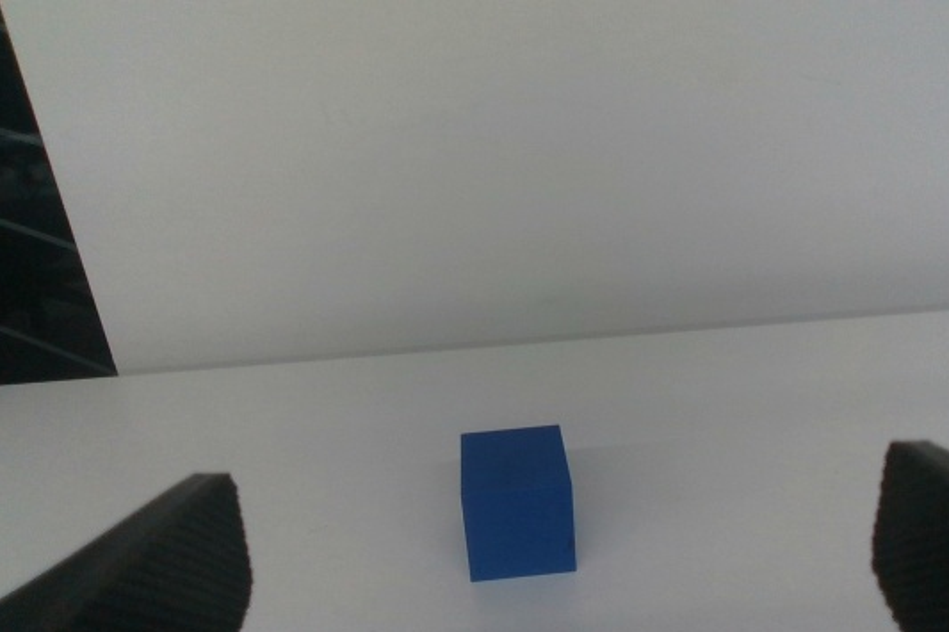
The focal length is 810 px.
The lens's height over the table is twenty-seven centimetres.
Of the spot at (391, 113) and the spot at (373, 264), the spot at (373, 264) is lower.
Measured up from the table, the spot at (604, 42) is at twenty centimetres.
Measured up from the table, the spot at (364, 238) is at seven centimetres.
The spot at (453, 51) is twenty centimetres above the table.
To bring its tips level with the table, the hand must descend nineteen centimetres.
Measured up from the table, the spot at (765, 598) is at zero centimetres.
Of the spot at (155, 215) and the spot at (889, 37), the spot at (155, 215) is lower.
